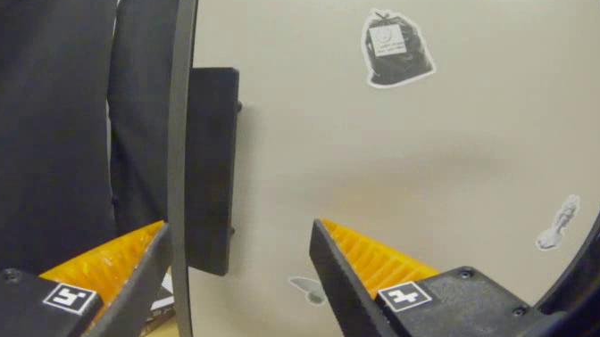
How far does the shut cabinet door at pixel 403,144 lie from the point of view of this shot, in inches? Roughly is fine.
About 6 inches.
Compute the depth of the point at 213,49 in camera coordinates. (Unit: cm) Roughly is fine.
About 17 centimetres.
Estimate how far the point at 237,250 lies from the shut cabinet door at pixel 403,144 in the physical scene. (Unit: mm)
About 143 millimetres.
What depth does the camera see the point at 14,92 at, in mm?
About 279 millimetres.
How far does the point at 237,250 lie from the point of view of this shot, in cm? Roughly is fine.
About 21 centimetres.
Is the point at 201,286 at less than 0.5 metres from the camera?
Yes.
